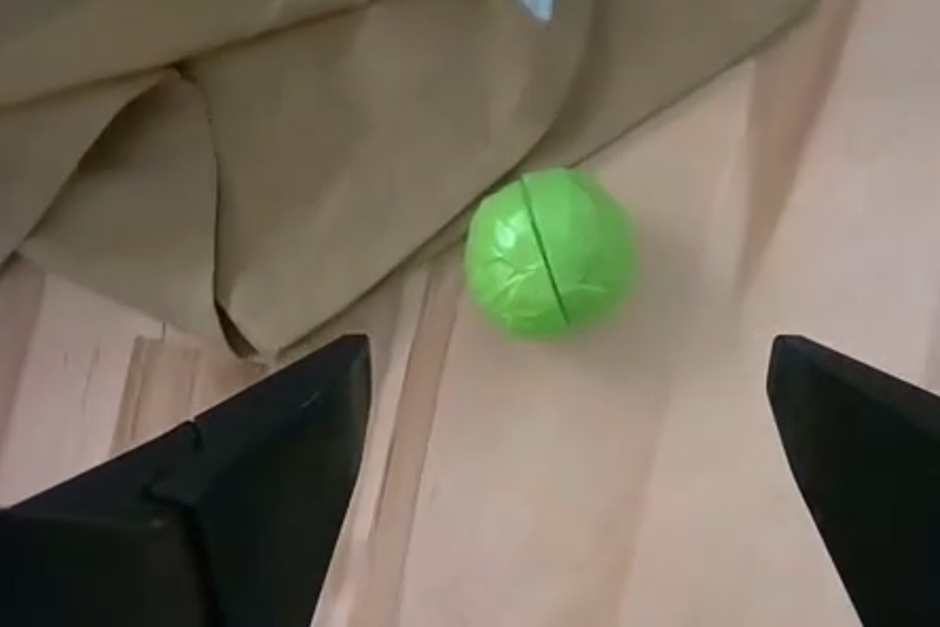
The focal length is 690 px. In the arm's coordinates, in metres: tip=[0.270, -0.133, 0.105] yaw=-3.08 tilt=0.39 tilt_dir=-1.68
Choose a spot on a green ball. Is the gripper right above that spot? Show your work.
Green ball: at (549, 259)
Spot straight below the gripper: (536, 328)
Error right in the image ~ 0.003 m
Error up in the image ~ 0.020 m
Image right, in the arm's axes = (cos(yaw), sin(yaw)) = (cos(-3.08), sin(-3.08)) = (-0.998, -0.062)
Image up, in the arm's axes = (-sin(yaw), cos(yaw)) = (0.062, -0.998)
Move = error right * image right + error up * image up = 0.003 * (-0.998, -0.062) + 0.020 * (0.062, -0.998) = (-0.002, -0.020) m
Goal = tip + move = (0.270, -0.133) + (-0.002, -0.020) = (0.268, -0.153) m
Distance to move = sqrt((-0.002)**2 + (-0.020)**2) = 0.02010 m
Lined up (within 0.02 m)? 0.02010 >= 0.02, so no
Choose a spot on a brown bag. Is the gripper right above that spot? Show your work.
Brown bag: at (206, 68)
Spot straight below the gripper: (536, 328)
Error right in the image ~ -0.104 m
Error up in the image ~ 0.083 m
Image right, in the arm's axes = (cos(yaw), sin(yaw)) = (cos(-3.08), sin(-3.08)) = (-0.998, -0.062)
Image up, in the arm's axes = (-sin(yaw), cos(yaw)) = (0.062, -0.998)
Move = error right * image right + error up * image up = -0.104 * (-0.998, -0.062) + 0.083 * (0.062, -0.998) = (0.109, -0.076) m
Goal = tip + move = (0.270, -0.133) + (0.109, -0.076) = (0.379, -0.209) m
Distance to move = sqrt(0.109**2 + (-0.076)**2) = 0.133 m
Lined up (within 0.02 m)? 0.133 >= 0.02, so no
